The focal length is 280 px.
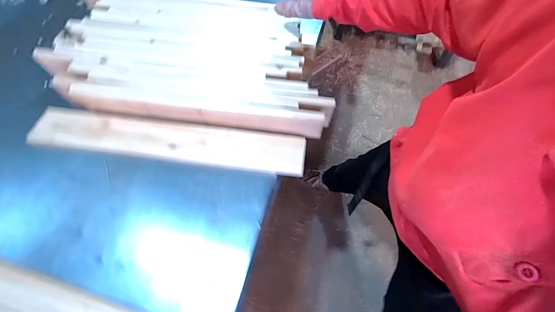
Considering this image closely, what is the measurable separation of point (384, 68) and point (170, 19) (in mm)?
1304

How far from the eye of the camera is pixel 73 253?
48.3 cm

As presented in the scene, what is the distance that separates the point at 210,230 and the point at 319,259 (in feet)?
2.53

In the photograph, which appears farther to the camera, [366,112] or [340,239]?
[366,112]

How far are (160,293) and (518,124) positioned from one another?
496 mm

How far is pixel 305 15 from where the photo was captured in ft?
1.68

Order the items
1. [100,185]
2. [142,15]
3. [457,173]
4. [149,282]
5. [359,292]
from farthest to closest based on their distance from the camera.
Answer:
[359,292]
[142,15]
[100,185]
[149,282]
[457,173]

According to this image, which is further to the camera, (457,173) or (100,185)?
(100,185)

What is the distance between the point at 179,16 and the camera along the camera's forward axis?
26.13 inches

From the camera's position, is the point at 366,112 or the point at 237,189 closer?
the point at 237,189

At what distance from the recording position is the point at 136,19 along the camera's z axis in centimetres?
66.1

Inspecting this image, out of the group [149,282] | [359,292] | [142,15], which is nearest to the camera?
[149,282]

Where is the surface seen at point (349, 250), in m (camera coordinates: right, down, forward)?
(0.301, 0.395, 1.179)

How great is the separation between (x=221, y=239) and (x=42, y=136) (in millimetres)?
422

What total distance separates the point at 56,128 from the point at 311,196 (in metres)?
0.94

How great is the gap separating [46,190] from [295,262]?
2.818ft

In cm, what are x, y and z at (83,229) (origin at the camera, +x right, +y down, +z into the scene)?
(-34.3, 13.0, 51.0)

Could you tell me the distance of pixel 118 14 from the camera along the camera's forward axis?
26.46 inches

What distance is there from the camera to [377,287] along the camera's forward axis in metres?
1.11

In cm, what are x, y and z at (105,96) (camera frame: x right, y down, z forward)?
(-33.3, -11.6, 56.0)

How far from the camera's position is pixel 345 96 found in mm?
1535

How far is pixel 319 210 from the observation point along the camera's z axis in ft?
4.10

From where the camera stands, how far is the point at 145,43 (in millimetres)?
620
